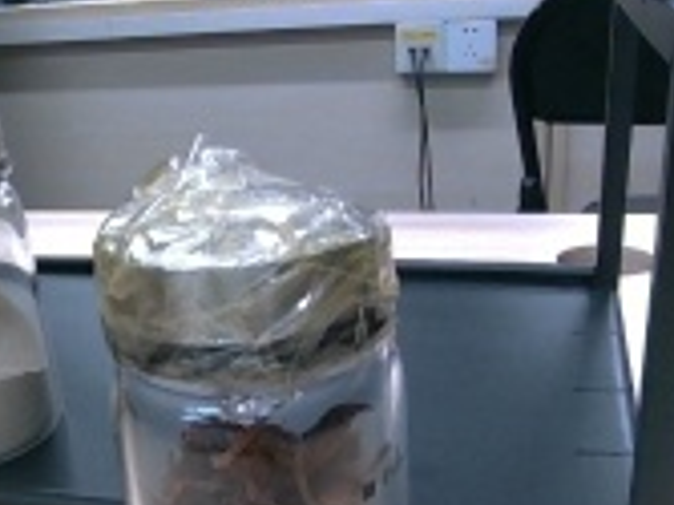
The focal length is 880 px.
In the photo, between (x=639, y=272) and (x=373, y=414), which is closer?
(x=373, y=414)

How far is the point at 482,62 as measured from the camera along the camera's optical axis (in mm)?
1751

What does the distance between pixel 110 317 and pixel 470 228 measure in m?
0.436

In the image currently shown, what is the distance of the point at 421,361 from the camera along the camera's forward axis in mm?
380

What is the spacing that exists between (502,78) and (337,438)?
1.644 m

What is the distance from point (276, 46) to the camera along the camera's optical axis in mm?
1816

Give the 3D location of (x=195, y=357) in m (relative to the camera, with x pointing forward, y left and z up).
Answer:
(0.173, 0.028, -0.021)

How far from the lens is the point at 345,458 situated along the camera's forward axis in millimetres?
186

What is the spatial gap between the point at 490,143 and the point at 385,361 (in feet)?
5.376

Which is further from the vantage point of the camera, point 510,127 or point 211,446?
point 510,127

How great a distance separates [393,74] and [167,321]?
5.446 feet

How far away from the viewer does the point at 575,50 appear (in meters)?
1.089

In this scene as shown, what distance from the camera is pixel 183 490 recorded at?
7.27 inches

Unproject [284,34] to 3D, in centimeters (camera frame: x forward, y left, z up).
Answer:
(181.7, 10.9, 43.6)

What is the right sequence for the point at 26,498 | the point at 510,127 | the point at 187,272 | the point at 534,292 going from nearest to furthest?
1. the point at 187,272
2. the point at 26,498
3. the point at 534,292
4. the point at 510,127

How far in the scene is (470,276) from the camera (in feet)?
1.540

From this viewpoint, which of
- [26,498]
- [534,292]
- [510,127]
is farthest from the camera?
[510,127]

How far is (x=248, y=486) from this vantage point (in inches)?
7.12

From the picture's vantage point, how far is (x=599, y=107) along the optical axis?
3.709ft

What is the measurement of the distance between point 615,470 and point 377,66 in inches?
61.37

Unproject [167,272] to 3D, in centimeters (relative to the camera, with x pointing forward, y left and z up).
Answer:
(17.1, 3.3, -0.4)

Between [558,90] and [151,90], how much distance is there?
3.373ft

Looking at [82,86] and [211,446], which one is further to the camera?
[82,86]
